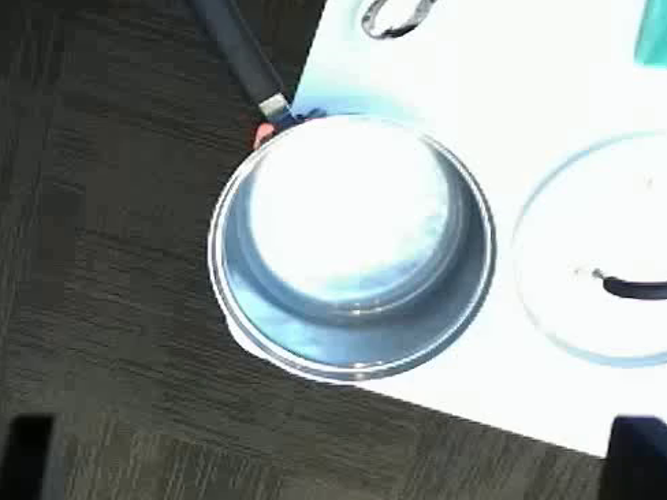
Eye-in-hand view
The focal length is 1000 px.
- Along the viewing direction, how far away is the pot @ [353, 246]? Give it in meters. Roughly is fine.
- 0.73 m
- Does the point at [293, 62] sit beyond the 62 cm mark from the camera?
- yes
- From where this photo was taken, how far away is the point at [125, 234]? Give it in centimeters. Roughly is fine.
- 141 cm
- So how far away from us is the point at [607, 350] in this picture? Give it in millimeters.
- 775 mm
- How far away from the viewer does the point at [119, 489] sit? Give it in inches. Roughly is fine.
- 62 in
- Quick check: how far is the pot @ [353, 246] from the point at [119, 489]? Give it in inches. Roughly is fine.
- 39 in
